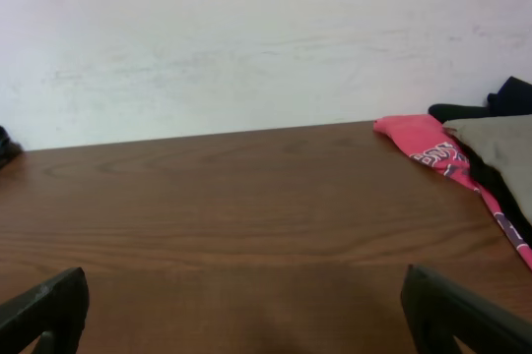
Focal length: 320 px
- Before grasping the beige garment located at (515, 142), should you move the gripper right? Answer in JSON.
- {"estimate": true}
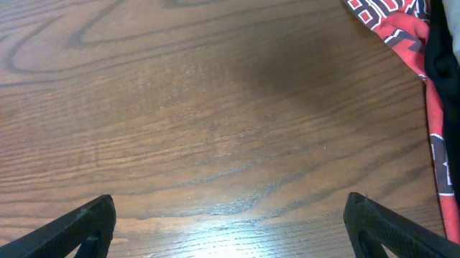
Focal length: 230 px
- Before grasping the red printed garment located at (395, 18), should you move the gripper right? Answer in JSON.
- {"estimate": true}
